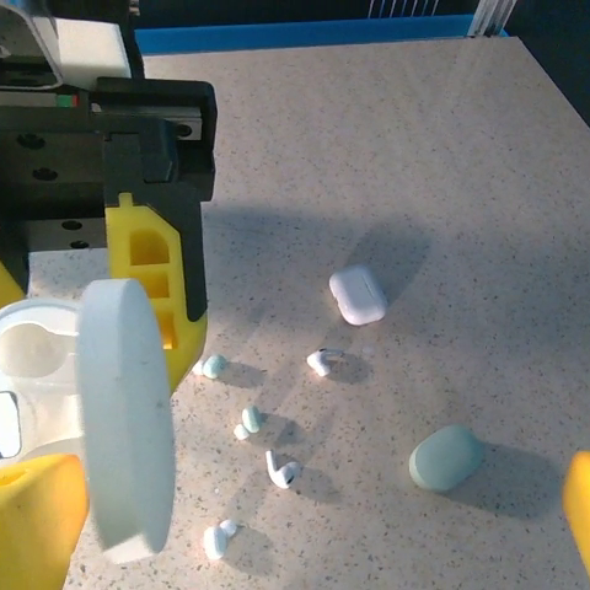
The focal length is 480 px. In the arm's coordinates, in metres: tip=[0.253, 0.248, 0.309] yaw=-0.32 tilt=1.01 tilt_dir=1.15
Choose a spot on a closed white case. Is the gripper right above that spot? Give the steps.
Closed white case: at (357, 296)
Spot straight below the gripper: (260, 561)
Gap right in the image ≈ 0.077 m
Gap up in the image ≈ 0.216 m
Image right, in the arm's axes = (cos(yaw), sin(yaw)) = (cos(-0.32), sin(-0.32)) = (0.949, -0.315)
Image up, in the arm's axes = (-sin(yaw), cos(yaw)) = (0.315, 0.949)
Move = gap right · image right + gap up · image up = 0.077 · (0.949, -0.315) + 0.216 · (0.315, 0.949) = (0.141, 0.181) m
Target = tip + move = (0.253, 0.248) + (0.141, 0.181) = (0.394, 0.429) m
Length of the move = √(0.141² + 0.181²) = 0.229 m
Lined up (within 0.02 m)? 0.229 ≥ 0.02, so no
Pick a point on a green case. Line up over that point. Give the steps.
Green case: at (446, 457)
Spot straight below the gripper: (260, 561)
Gap right in the image ≈ 0.140 m
Gap up in the image ≈ 0.071 m
Image right, in the arm's axes = (cos(yaw), sin(yaw)) = (cos(-0.32), sin(-0.32)) = (0.949, -0.315)
Image up, in the arm's axes = (-sin(yaw), cos(yaw)) = (0.315, 0.949)
Move = gap right · image right + gap up · image up = 0.140 · (0.949, -0.315) + 0.071 · (0.315, 0.949) = (0.155, 0.023) m
Target = tip + move = (0.253, 0.248) + (0.155, 0.023) = (0.408, 0.271) m
Length of the move = √(0.155² + 0.023²) = 0.157 m
Already lined up (within 0.02 m)? 0.157 ≥ 0.02, so no
